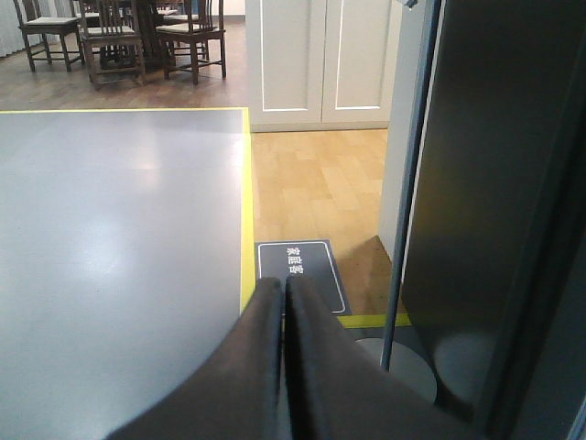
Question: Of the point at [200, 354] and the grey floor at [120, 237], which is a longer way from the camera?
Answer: grey floor at [120, 237]

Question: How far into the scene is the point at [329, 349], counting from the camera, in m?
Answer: 0.081

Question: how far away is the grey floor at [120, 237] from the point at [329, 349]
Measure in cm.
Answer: 189.9

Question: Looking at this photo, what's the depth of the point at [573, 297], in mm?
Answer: 306

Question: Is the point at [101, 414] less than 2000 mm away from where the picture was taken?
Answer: Yes.

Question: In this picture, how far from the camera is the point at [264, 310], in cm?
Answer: 9.6

